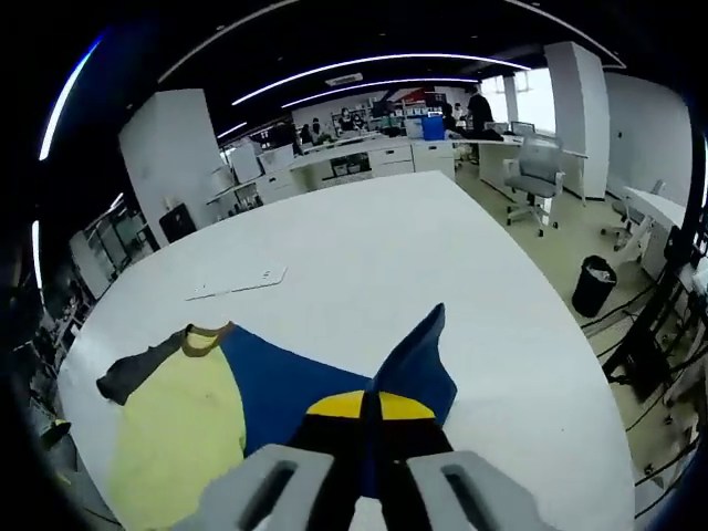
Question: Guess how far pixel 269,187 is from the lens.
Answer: 204.4 cm

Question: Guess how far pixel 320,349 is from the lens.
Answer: 28.4 cm

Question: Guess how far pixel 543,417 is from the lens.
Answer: 14.5 cm

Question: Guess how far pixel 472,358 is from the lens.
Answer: 22.6 cm

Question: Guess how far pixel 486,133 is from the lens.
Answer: 179.4 cm

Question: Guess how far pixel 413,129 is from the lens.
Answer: 207.9 cm

